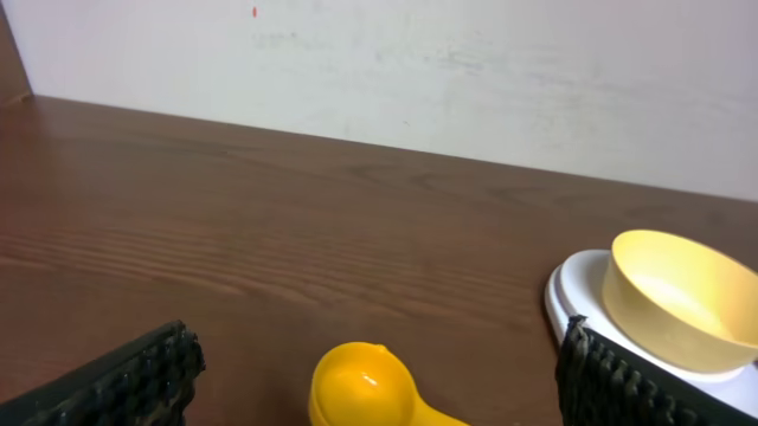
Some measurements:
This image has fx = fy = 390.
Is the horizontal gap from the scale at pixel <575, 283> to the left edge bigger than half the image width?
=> Yes
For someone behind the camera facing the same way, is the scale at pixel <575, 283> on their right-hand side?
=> Yes
